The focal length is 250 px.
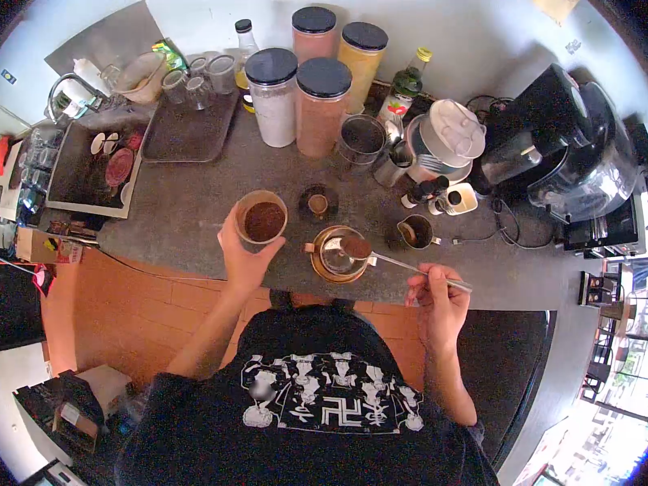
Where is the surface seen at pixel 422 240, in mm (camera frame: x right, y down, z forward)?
(228, -7, 543)

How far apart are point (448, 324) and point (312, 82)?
41.1cm

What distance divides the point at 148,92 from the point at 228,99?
29.5 cm

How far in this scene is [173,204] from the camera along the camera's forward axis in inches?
21.06

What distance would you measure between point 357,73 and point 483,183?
46.4 centimetres

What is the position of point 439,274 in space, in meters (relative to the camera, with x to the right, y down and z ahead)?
(0.152, 0.040, 0.299)

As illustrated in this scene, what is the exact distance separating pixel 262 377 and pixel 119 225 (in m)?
0.608

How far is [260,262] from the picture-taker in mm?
426

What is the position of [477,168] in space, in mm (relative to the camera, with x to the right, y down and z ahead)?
(442, -215, 592)

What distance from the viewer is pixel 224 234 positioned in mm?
414

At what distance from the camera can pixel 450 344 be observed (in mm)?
294

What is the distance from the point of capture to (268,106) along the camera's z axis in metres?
0.400

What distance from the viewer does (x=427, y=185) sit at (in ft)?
1.638

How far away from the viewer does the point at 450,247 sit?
57.2cm

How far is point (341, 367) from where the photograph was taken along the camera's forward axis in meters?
0.296

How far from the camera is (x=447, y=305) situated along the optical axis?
28.3 cm
